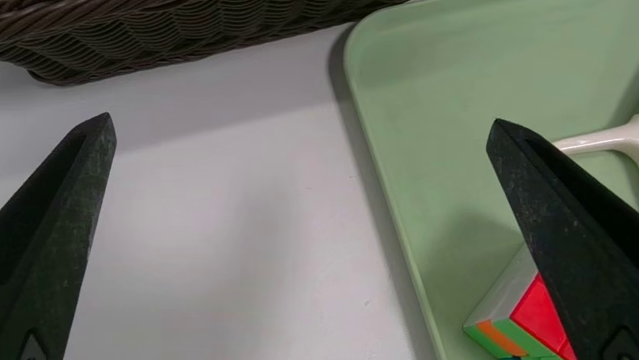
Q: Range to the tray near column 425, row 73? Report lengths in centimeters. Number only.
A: 28.0
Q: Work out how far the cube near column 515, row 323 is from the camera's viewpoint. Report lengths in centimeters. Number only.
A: 18.1
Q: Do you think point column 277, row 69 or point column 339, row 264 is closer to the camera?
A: point column 339, row 264
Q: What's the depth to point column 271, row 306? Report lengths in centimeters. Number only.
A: 23.6
